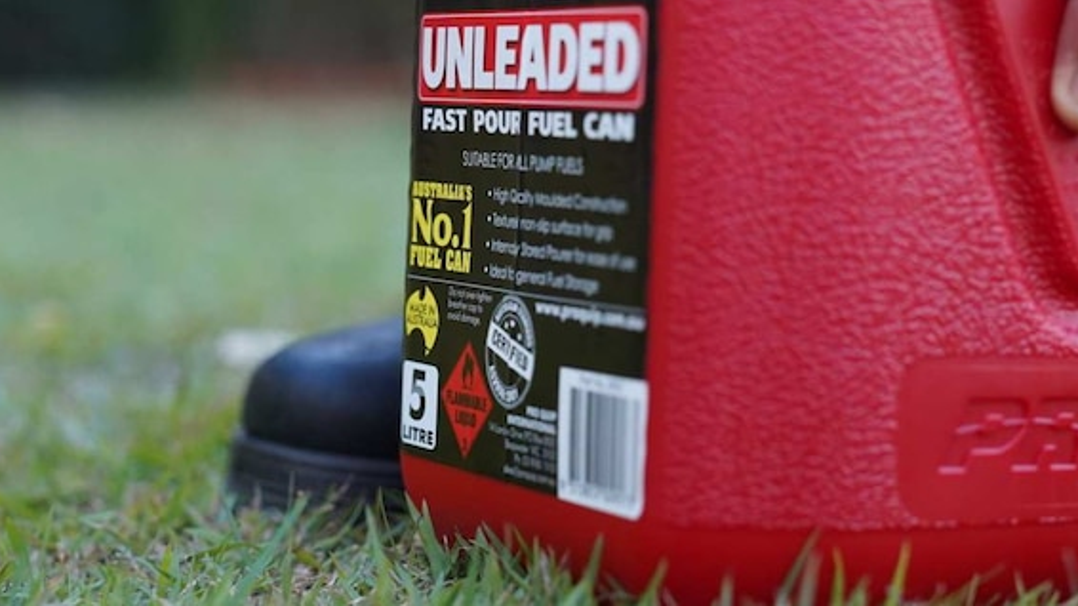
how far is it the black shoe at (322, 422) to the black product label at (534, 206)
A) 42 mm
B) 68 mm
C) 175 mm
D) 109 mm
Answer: C
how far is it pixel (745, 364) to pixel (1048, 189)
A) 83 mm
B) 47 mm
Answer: A
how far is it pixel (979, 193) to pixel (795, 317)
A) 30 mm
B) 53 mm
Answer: B
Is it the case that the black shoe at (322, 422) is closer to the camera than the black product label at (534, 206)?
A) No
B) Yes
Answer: A
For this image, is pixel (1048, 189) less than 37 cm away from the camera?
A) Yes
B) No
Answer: B
